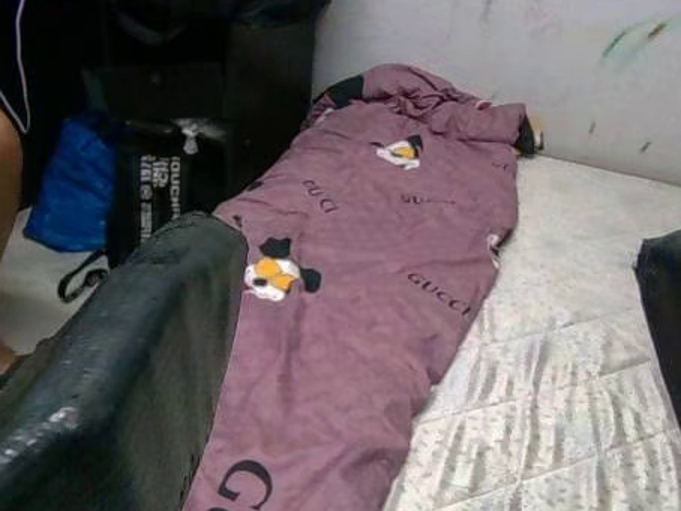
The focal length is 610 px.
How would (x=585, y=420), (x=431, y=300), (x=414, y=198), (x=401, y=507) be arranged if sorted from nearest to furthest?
(x=401, y=507)
(x=585, y=420)
(x=431, y=300)
(x=414, y=198)

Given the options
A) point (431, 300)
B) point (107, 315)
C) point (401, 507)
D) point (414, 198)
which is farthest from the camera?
point (414, 198)

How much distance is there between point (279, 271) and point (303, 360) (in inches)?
7.04

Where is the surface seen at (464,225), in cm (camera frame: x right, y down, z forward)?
(19.4, -4.7, 94.7)

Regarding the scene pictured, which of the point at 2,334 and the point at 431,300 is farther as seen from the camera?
the point at 2,334

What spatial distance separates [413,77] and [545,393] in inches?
33.83

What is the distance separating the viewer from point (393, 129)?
47.88 inches

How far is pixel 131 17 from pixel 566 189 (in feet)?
2.868

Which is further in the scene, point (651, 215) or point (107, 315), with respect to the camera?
point (651, 215)

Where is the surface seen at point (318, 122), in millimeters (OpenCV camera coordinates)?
(-45, -282, 1289)

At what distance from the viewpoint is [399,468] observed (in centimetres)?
57.4

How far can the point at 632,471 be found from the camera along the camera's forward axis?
23.24 inches

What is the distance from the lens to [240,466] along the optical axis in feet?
1.744

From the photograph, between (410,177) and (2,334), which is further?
(2,334)

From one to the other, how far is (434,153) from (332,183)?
239 millimetres

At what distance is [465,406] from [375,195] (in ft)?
1.468

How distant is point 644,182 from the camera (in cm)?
124.7

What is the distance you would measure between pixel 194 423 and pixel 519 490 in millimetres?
549

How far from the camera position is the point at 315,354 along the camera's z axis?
67.2cm

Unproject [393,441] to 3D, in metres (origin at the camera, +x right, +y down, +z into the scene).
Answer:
(0.050, 0.172, 0.578)

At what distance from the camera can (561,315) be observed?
31.79 inches

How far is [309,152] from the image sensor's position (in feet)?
3.725

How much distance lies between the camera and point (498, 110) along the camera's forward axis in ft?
4.107
